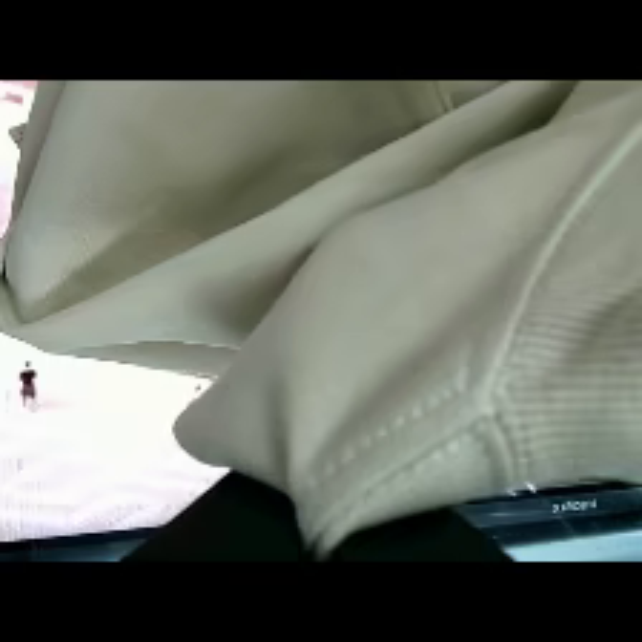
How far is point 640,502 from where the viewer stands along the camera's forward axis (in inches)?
14.34

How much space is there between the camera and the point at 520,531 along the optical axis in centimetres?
34.5

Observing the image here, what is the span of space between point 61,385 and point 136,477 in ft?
0.16

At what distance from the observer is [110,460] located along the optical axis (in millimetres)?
278

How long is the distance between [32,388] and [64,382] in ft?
0.04

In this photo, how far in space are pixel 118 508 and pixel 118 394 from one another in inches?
1.91

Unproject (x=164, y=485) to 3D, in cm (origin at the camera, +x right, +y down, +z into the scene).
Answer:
(-5.6, 6.4, 28.4)

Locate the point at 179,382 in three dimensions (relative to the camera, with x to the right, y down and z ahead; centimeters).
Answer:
(-4.9, 2.0, 27.9)

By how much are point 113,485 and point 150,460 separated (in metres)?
0.02

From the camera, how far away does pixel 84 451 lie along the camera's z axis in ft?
0.90

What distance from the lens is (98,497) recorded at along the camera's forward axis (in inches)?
11.01

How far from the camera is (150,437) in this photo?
280 millimetres

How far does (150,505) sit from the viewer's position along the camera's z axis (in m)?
0.28

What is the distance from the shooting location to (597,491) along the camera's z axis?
0.36 m

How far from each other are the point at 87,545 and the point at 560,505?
230 millimetres

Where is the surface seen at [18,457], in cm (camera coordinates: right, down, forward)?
(-10.9, 4.9, 26.7)

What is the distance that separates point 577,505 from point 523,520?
0.03 metres

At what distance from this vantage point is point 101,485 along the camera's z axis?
0.28 m
